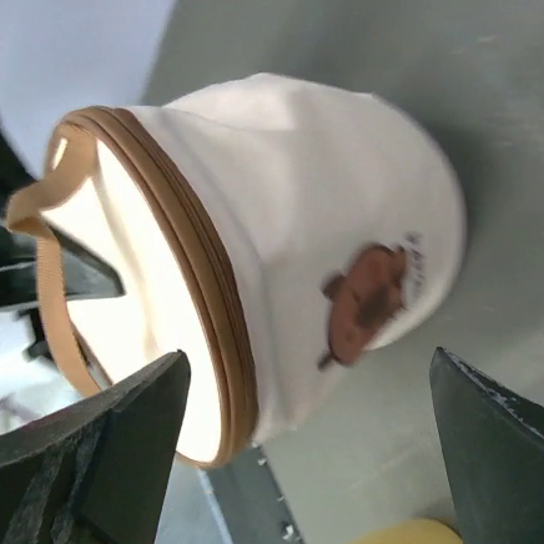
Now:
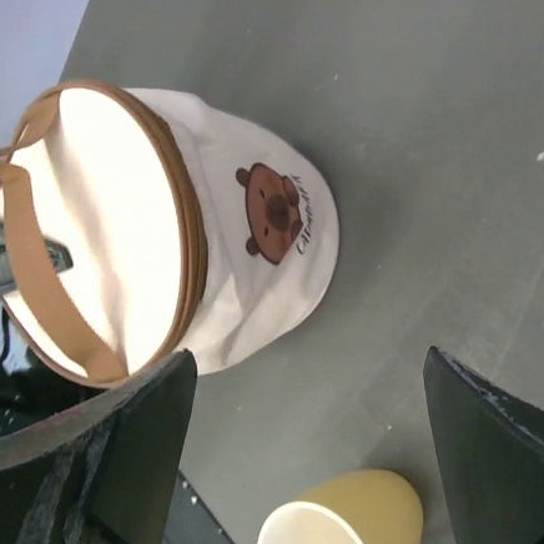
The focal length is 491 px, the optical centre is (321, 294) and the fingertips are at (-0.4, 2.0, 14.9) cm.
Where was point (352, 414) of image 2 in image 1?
[424, 453]
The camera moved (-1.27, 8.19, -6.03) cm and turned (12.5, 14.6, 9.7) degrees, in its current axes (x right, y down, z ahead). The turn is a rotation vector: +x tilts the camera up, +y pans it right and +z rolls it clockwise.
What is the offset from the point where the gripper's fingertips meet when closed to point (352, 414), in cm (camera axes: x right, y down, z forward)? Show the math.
Same point in image 1: (424, 453)
Lens distortion: small
Corrected for the turn = (424, 453) rotated by (-12.5, -14.6, -9.7) degrees = (338, 565)
Shift in y = 565 − 414 = 151 px
Pixels from centre = 565 − 294 = 271 px
Depth = (focal length × move down − pixels from centre × move ahead) / shift = (491 × 8.19 − 271 × (-6.03)) / 151 = (4021.29 − (-1634.13)) / 151 = 5655.42 / 151 = 37.5 cm
Right of the camera = (x − centre x) × depth / focal length = (352 − 321) × 37.5 / 491 = 2.4 cm
Down from the camera = (y − centre y) × depth / focal length = (414 − 294) × 37.5 / 491 = 9.2 cm
From the fingertips = (right, down, depth) − fingertips = (2.4, 9.2, 37.5) − (-0.4, 2.0, 14.9) = (2.8, 7.2, 22.6) cm
If I closed now, would that point be between the fingertips? no
